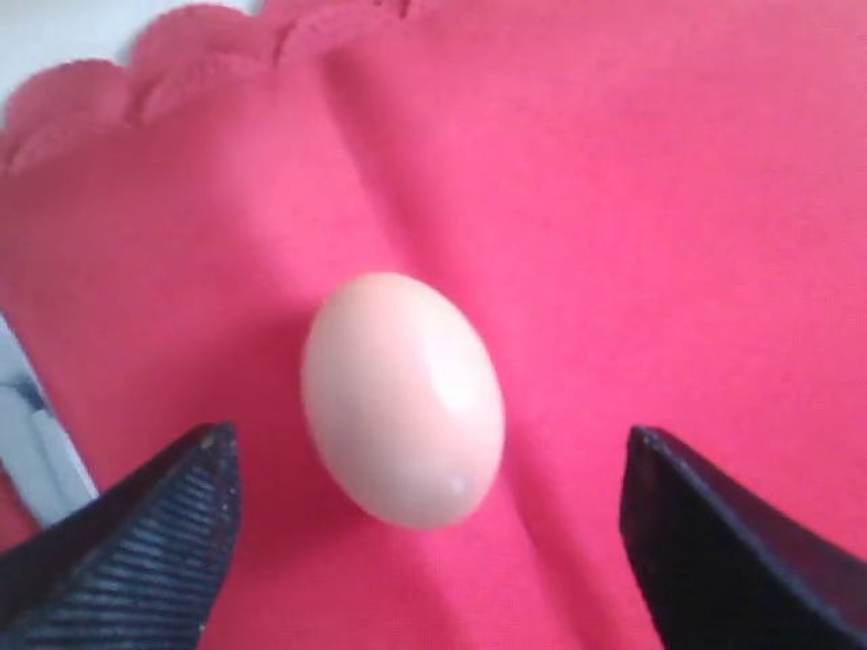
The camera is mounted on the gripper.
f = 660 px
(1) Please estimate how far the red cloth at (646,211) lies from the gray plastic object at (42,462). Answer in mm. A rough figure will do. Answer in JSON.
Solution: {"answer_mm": 162}
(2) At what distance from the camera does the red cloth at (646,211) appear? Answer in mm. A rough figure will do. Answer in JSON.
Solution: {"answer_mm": 182}
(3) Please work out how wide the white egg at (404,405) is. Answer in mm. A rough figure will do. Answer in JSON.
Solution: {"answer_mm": 41}
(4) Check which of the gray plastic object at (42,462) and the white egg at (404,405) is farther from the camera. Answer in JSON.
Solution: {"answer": "gray plastic object"}
